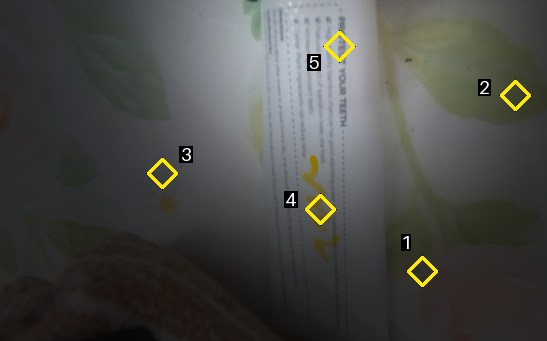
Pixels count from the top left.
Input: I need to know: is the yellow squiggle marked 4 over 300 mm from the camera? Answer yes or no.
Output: No
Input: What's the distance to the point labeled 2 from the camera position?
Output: 85 mm
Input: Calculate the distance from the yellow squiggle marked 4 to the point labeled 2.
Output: 68 mm
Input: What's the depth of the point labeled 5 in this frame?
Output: 85 mm
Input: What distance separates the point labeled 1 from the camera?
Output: 106 mm
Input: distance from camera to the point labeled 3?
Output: 133 mm
